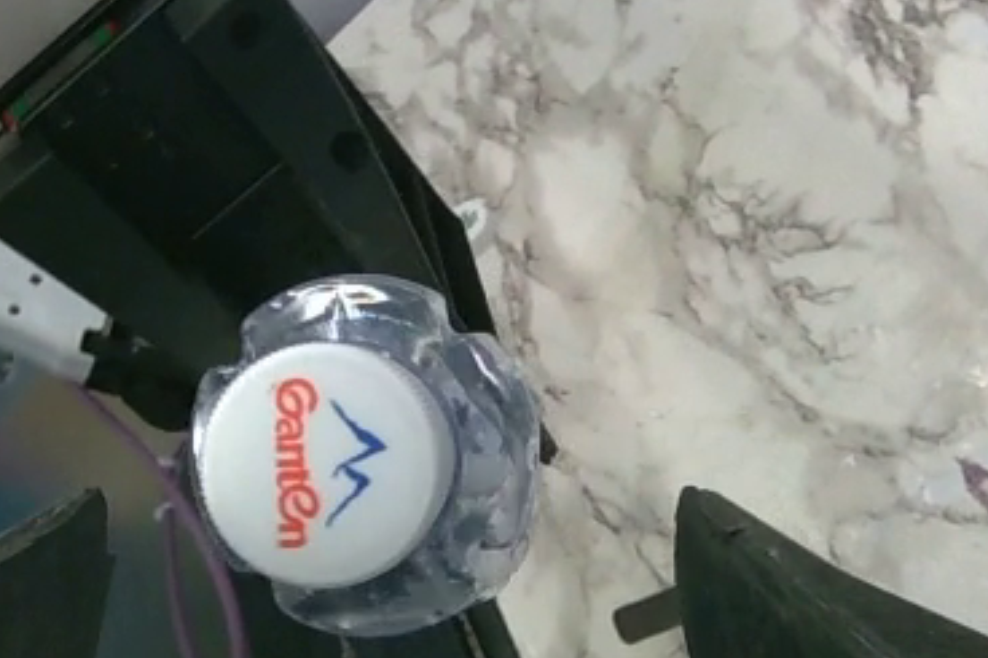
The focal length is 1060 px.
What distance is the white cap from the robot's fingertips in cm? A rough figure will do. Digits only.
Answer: 2
